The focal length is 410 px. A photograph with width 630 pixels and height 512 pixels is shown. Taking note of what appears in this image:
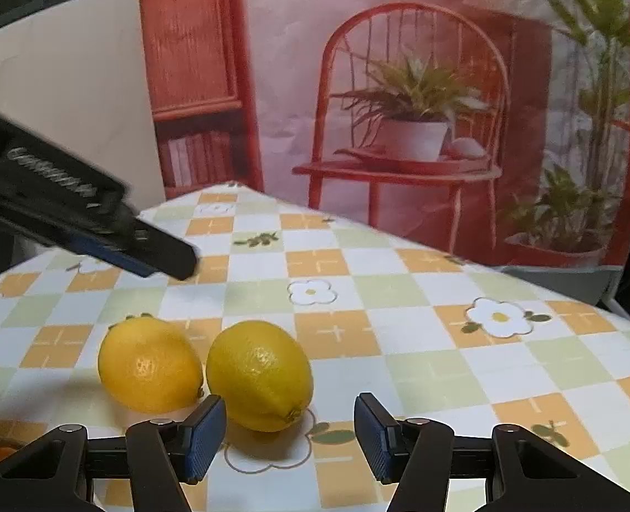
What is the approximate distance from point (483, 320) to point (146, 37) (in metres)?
0.764

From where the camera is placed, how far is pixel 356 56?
73.6 centimetres

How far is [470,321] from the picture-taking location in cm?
30.0

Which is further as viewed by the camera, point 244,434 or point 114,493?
point 244,434

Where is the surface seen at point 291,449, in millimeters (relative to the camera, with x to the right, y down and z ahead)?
(-12, 101, 200)

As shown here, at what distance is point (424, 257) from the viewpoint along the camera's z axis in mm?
401

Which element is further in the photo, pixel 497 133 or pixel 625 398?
pixel 497 133

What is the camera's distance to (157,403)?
0.200m

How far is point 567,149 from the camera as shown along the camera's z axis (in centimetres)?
83.0

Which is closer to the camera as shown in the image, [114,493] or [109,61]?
[114,493]

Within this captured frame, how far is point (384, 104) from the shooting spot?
783mm

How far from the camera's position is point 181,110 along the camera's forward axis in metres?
0.754

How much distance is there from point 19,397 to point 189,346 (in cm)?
14.4

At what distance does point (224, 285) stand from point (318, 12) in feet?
1.982

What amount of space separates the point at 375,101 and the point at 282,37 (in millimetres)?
220

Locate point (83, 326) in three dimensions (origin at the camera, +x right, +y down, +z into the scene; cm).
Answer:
(-19.1, 5.4, 30.0)

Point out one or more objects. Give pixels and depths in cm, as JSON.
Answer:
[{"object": "printed backdrop", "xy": [420, 84], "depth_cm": 76.6}, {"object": "checked tablecloth", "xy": [420, 317], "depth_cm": 30.7}]

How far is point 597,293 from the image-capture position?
1.013 meters
